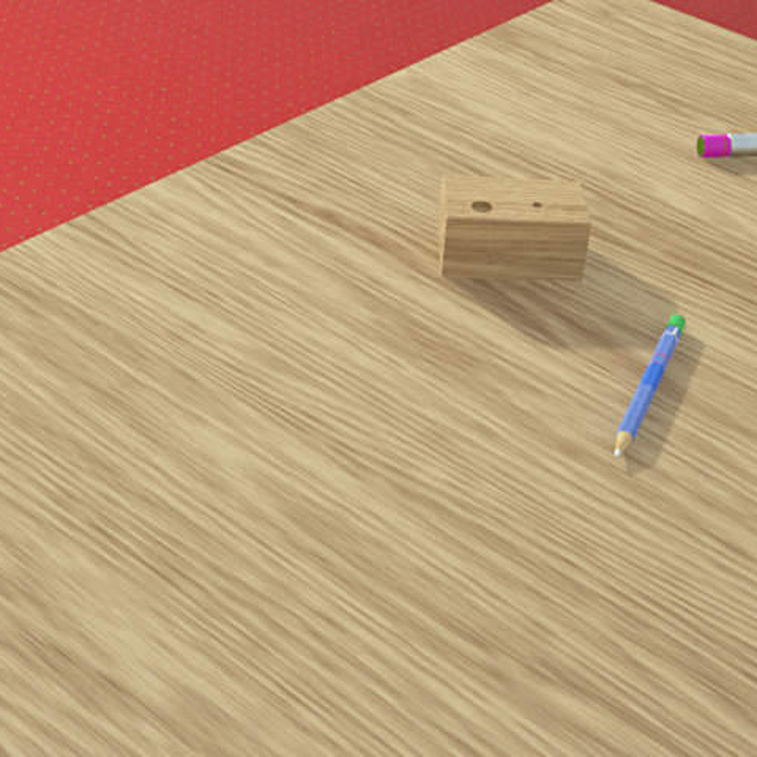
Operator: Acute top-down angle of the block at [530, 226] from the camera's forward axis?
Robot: 87°
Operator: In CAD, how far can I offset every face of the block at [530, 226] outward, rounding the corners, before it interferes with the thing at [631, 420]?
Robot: 5.5 cm
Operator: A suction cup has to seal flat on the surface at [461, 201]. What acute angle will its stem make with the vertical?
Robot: 0°
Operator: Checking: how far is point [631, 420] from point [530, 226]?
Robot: 13.2 cm
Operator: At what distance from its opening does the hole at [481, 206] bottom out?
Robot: 0.4 cm
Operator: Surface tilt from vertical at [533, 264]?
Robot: 0°
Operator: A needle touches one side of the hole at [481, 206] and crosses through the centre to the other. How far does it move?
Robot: 1.2 cm
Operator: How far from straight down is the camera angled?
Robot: 51°
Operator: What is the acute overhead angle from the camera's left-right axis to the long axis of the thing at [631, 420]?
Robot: 66°
